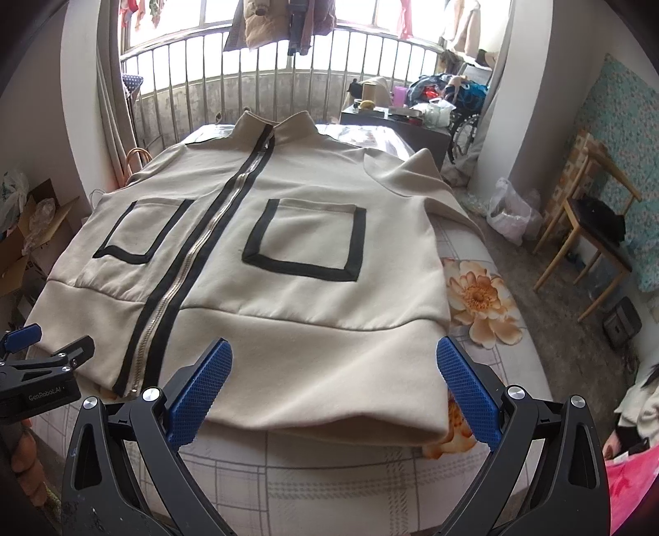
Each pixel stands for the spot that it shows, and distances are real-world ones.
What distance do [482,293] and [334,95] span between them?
2.254m

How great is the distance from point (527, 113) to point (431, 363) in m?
1.512

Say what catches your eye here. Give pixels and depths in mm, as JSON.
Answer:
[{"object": "zipper", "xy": [185, 280], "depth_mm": 217}]

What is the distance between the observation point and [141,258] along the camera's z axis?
22.8cm

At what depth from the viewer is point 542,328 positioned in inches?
31.21

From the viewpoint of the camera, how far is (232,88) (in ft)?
5.140

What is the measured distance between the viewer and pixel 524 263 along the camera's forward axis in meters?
1.067

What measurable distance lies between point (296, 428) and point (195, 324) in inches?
4.38

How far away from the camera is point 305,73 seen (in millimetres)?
1642

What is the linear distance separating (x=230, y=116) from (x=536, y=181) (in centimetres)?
238.1

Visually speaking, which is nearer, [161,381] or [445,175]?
[161,381]

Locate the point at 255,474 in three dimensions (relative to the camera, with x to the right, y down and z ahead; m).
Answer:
(-0.054, 0.135, 0.123)

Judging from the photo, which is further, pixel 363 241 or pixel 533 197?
pixel 533 197

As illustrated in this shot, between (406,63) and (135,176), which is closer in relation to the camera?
(135,176)

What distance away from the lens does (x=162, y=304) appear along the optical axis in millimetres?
190

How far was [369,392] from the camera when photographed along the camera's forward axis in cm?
13.2

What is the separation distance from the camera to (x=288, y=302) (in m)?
0.208

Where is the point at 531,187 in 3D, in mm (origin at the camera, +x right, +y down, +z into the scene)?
(1246, -531, 1195)
